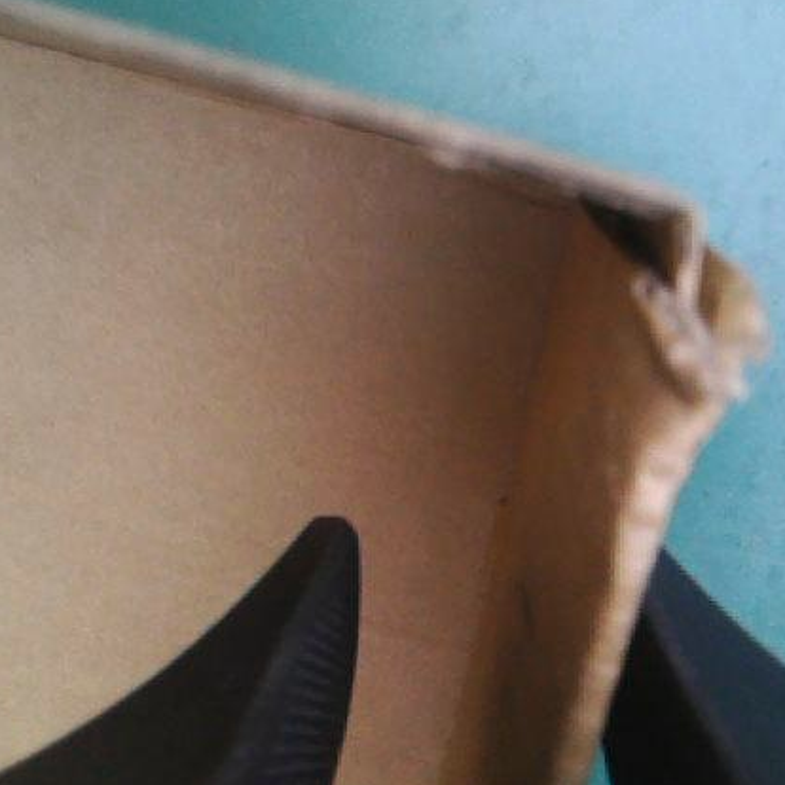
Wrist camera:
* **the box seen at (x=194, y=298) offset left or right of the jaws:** 0.052m to the left.
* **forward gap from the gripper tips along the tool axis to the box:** 0.064m.
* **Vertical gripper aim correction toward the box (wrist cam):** Up.
